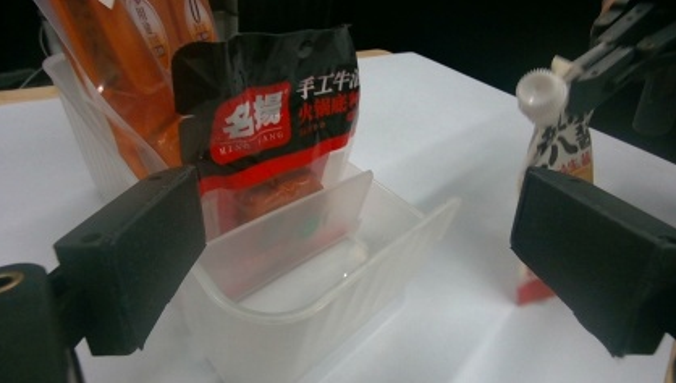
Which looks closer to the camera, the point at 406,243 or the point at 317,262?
the point at 406,243

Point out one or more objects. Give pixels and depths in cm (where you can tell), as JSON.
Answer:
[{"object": "black-red packet", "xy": [269, 120], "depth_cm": 15.9}, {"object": "clear divided bin", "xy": [317, 281]}]

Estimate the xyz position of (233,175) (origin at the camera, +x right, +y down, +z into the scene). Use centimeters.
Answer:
(-4.7, -0.7, 15.7)

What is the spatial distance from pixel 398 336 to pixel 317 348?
7.5 centimetres

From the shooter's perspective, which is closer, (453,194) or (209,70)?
(209,70)

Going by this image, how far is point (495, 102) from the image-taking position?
0.566m

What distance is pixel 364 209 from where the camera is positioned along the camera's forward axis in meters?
0.247

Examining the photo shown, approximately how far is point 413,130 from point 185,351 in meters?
0.345

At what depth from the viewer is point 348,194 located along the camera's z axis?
22.3 cm

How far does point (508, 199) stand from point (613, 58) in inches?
6.78

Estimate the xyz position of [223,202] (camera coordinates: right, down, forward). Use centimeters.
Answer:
(-5.4, 0.5, 16.5)

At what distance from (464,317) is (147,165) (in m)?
0.207

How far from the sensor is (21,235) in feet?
0.717

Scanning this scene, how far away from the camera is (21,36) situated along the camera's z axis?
1553mm

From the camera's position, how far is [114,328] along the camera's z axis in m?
0.062

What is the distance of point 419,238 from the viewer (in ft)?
0.533

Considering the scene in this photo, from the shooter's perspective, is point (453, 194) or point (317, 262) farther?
point (453, 194)

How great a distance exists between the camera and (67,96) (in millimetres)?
181
